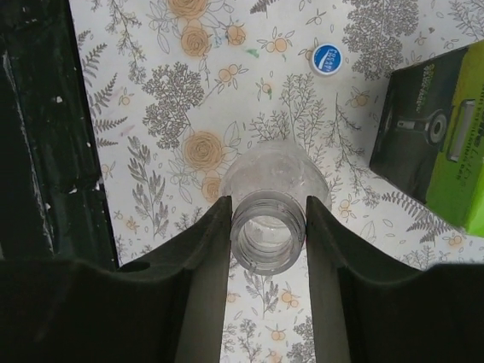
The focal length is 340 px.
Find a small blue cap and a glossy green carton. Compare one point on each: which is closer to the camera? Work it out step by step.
Small blue cap: at (325, 57), depth ≈ 30.7 cm
Glossy green carton: at (465, 149), depth ≈ 17.2 cm
Compare the depths: 17.2 < 30.7
Closer to the camera: glossy green carton
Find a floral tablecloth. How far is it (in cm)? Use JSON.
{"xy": [162, 80], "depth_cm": 32.7}
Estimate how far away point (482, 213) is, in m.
0.155
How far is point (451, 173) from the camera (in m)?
0.179
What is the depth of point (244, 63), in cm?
32.4
